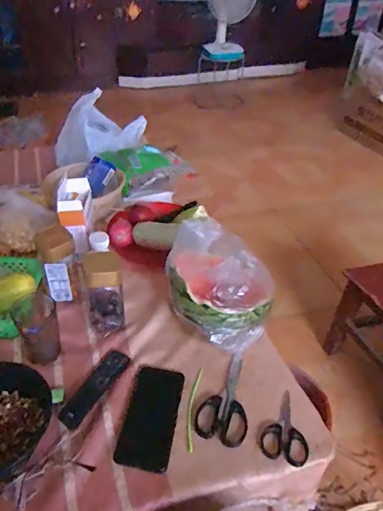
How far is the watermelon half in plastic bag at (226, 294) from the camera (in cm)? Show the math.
Edges: (169, 252), (263, 331)
Physical size parallel to the image plane ≈ 21.5 cm
Size in the image = √((263 - 169)² + (331 - 252)²) = 123 px
Focal length ≈ 420 px
Depth = focal length · physical size / size in the image = 420 · 21.5 / 123 = 73.4 cm
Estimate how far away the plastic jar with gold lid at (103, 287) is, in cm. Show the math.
Edges: (98, 251), (106, 334)
Physical size parallel to the image plane ≈ 15.0 cm
Size in the image = √((106 - 98)² + (334 - 251)²) = 83 px
Depth = focal length · physical size / size in the image = 420 · 15.0 / 83 = 75.9 cm
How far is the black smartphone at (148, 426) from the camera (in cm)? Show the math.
Edges: (162, 368), (139, 469)
Physical size parallel to the image plane ≈ 15.9 cm
Size in the image = √((162 - 139)² + (469 - 368)²) = 104 px
Depth = focal length · physical size / size in the image = 420 · 15.9 / 104 = 64.2 cm
